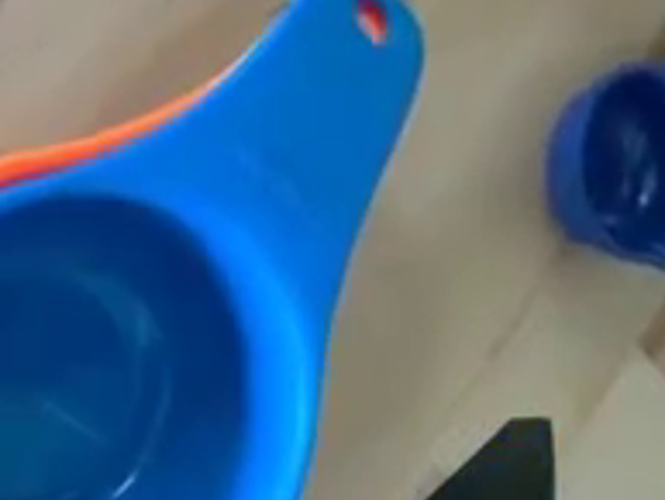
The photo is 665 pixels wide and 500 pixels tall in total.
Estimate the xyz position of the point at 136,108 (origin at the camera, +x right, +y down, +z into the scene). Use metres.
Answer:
(-0.040, -0.030, 0.249)

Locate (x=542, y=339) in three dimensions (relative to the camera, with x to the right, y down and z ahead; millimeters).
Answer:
(60, 25, 311)

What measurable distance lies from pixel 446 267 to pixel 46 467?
0.12 m

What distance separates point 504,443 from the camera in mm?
98

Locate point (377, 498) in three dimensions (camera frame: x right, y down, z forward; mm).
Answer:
(12, 63, 284)

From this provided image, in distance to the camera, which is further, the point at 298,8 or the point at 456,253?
the point at 456,253

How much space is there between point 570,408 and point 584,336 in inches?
0.84

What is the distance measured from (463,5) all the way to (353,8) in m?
0.08

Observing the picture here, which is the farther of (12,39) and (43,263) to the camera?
(12,39)

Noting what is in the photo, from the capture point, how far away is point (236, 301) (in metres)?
0.20

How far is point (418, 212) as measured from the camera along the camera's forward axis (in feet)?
0.94

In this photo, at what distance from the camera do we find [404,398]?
0.29 meters

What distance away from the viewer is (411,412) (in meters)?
0.29

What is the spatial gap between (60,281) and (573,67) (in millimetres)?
161

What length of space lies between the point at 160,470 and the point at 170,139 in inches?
2.68

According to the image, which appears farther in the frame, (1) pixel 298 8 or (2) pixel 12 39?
(2) pixel 12 39

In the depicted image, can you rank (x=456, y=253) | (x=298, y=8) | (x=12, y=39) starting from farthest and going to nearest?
(x=456, y=253) > (x=12, y=39) > (x=298, y=8)

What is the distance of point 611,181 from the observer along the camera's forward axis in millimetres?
306

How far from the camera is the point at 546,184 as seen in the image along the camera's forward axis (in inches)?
12.15

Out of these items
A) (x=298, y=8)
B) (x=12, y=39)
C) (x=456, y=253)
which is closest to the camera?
(x=298, y=8)

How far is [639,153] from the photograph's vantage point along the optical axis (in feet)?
1.03

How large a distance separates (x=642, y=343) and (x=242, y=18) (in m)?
0.16

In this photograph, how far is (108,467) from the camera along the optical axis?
8.89 inches
